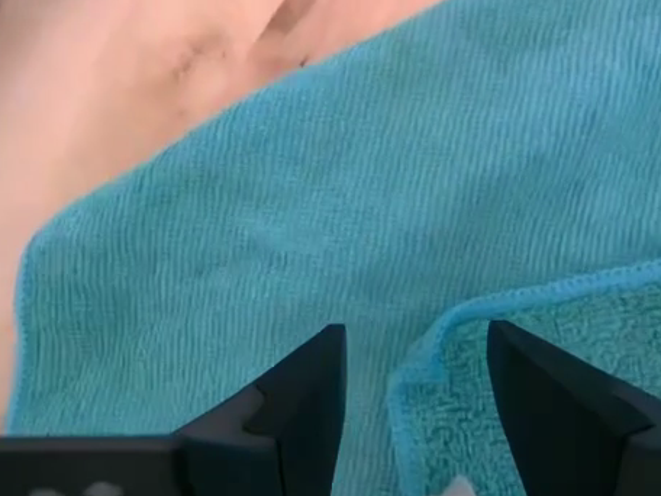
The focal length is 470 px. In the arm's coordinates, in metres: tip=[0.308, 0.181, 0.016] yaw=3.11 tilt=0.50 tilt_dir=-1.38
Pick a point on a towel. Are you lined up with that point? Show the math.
Towel: pixel (551, 138)
Where the gripper would land: (417, 341)
Error right in the picture ~ 0.038 m
Error up in the picture ~ 0.054 m
Picture right, in the arm's axes = (cos(yaw), sin(yaw)) = (cos(3.11), sin(3.11)) = (-1.000, 0.032)
Picture up, in the arm's axes = (-sin(yaw), cos(yaw)) = (-0.032, -1.000)
Move = error right * picture right + error up * picture up = 0.038 * (-1.000, 0.032) + 0.054 * (-0.032, -1.000) = (-0.040, -0.053) m
New position = tip + move = (0.308, 0.181) + (-0.040, -0.053) = (0.268, 0.128) m
Length of the move = sqrt((-0.040)**2 + (-0.053)**2) = 0.066 m
Lined up (within 0.02 m)? 0.066 >= 0.02, so no
